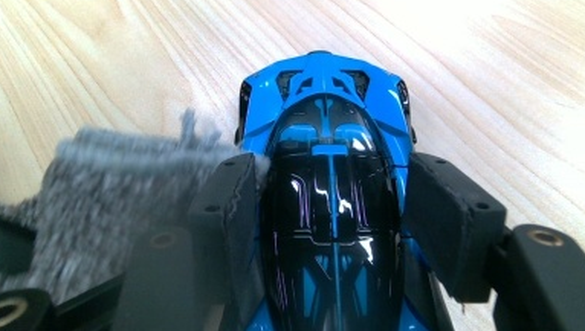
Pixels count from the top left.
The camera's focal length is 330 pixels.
Q: Could you tell me how far apart the spot at pixel (35, 139) and the blue toy car located at (326, 199) really are?
A: ~143 mm
Q: Could you tell me how far apart the spot at pixel (219, 101) and the spot at pixel (2, 192) really are?
A: ~97 mm
Q: Could you tell me how far apart the spot at pixel (460, 92) and the spot at pixel (446, 121) really are?
A: ~20 mm
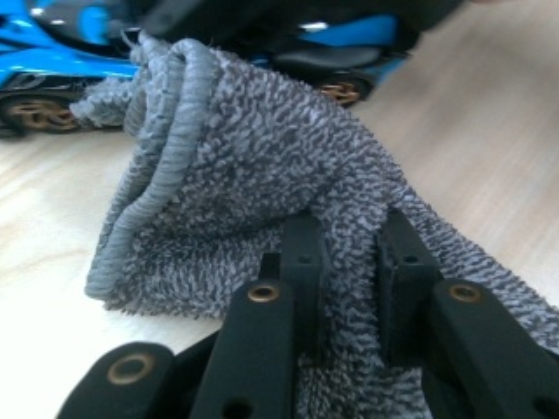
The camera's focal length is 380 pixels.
Q: Could you tell me how far apart the grey terry cloth located at (283, 184) and the spot at pixel (37, 208) really are?
A: ~83 mm
Q: Could you tell me how far apart the spot at pixel (351, 311) and the spot at pixel (376, 163) really are?
A: ~34 mm
Q: Could you tell me how far apart the spot at pixel (523, 259) and the spot at pixel (213, 163) really are?
A: ~118 mm
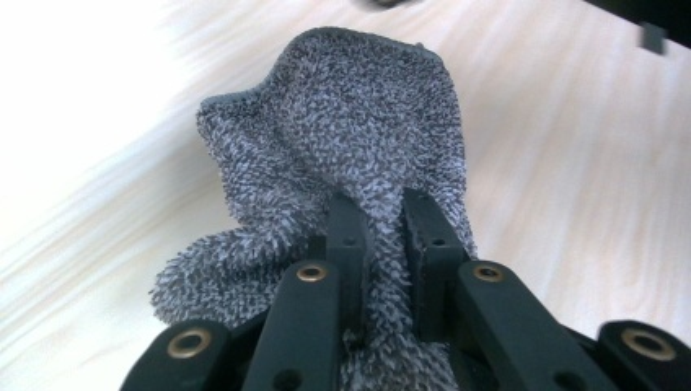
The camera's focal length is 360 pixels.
Q: Could you tell me how far apart the cloth located at (343, 139) and the spot at pixel (349, 290) really are?
A: ~44 mm
Q: Could you tell me how far apart the spot at pixel (189, 272) and the spot at pixel (336, 126) really are?
A: ~56 mm
Q: Could you tell me how far apart the spot at pixel (219, 352) and the spot at pixel (349, 193) really are?
A: ~53 mm
